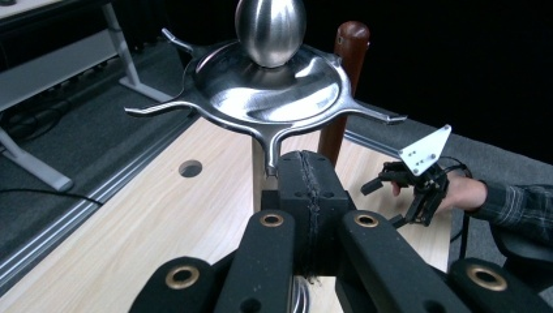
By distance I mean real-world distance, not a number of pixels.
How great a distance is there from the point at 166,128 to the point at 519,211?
5.281 feet

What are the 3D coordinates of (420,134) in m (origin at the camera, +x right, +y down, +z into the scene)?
(0.796, -0.120, 1.561)

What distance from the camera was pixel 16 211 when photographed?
125.5 cm

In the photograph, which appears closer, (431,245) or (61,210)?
(431,245)

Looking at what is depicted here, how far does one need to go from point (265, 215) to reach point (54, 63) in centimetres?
184.9

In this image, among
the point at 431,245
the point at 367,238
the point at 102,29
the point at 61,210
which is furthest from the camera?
the point at 102,29

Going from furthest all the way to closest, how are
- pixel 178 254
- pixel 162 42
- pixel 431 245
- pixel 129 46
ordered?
pixel 162 42, pixel 129 46, pixel 431 245, pixel 178 254

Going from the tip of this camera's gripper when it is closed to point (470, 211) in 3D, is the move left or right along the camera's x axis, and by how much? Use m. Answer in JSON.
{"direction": "right", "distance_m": 0.322}

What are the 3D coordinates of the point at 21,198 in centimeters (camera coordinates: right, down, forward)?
(-118.3, 19.6, 130.2)

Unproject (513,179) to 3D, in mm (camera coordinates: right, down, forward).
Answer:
(1225, 117, 1454)

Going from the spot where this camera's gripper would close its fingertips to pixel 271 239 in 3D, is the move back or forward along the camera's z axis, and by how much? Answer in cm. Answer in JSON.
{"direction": "back", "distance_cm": 4.9}

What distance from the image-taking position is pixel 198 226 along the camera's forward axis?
20.22 inches

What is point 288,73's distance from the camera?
13.5cm

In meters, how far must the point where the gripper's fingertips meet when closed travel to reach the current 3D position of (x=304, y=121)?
0.024

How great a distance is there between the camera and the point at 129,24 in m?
2.081

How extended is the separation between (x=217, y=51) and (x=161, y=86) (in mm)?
1983

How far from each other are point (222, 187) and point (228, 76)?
0.460m

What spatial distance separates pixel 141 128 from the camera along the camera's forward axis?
1.644m

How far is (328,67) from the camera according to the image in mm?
140

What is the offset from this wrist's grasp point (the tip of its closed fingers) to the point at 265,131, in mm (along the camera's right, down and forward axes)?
(-14, -18, 4)

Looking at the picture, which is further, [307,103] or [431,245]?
[431,245]

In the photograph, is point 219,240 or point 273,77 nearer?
point 273,77

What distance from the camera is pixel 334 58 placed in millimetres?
145

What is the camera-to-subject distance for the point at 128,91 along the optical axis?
6.125 ft

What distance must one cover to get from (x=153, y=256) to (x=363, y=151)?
1.582ft

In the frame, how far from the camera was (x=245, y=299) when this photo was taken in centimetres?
4.8

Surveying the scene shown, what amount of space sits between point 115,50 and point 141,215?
1.583m
